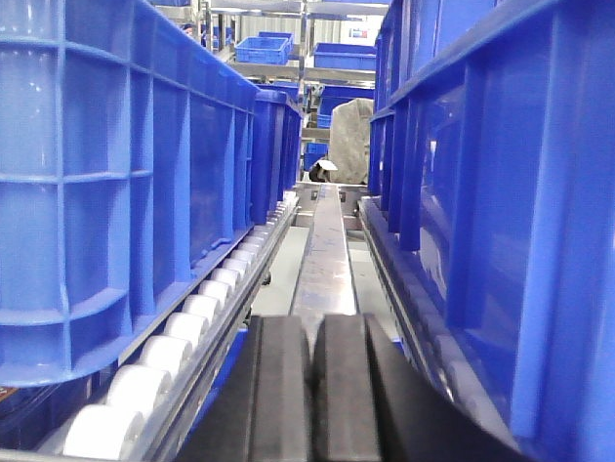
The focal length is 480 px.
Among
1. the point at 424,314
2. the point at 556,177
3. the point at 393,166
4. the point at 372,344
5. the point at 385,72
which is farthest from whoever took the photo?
the point at 385,72

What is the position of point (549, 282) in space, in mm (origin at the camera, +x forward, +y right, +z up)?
(168, 83, -18)

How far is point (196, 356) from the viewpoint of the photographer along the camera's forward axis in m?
0.301

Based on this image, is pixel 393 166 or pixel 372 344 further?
pixel 393 166

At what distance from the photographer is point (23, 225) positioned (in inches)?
7.33

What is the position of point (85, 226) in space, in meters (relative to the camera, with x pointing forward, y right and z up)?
(0.207, -0.094, 0.002)

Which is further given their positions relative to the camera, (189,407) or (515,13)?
(189,407)

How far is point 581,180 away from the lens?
151 mm

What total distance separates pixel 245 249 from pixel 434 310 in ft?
0.755

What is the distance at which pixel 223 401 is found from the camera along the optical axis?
0.081 metres

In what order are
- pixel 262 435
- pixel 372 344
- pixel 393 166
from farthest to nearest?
1. pixel 393 166
2. pixel 372 344
3. pixel 262 435

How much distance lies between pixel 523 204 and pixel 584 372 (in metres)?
0.081

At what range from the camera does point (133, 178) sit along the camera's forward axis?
23.7 cm

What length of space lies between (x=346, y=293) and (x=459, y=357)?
0.092 metres

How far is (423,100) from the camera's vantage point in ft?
1.367

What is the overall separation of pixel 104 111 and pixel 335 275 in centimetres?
20.0

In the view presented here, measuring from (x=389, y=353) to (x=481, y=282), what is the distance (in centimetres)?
18.8

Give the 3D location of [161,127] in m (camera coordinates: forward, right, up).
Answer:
(0.276, -0.084, 0.059)

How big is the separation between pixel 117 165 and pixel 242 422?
0.175 m

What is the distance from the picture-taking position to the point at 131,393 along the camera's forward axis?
9.46 inches

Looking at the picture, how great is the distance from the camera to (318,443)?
75mm

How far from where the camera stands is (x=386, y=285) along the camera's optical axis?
0.493 meters

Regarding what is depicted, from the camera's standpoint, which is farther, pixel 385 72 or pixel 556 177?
pixel 385 72
